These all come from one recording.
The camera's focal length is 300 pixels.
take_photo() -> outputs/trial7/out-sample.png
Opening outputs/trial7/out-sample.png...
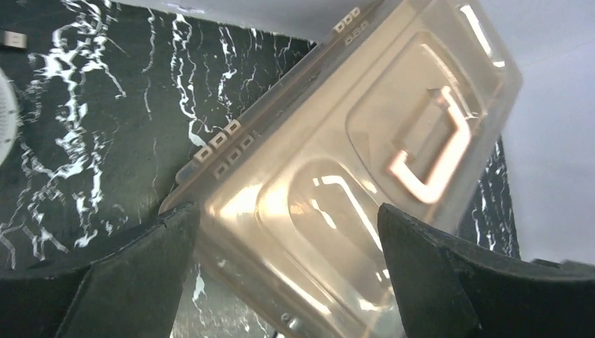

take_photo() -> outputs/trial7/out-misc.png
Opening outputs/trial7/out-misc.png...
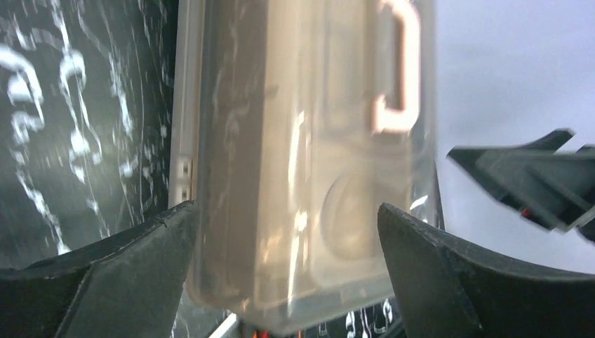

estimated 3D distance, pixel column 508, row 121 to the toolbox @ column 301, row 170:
650 mm
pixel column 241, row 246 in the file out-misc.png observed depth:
195 mm
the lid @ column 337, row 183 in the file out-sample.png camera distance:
229 mm
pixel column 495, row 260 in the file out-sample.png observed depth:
79 mm
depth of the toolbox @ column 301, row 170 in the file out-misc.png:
198 mm
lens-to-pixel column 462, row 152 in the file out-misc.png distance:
334 mm
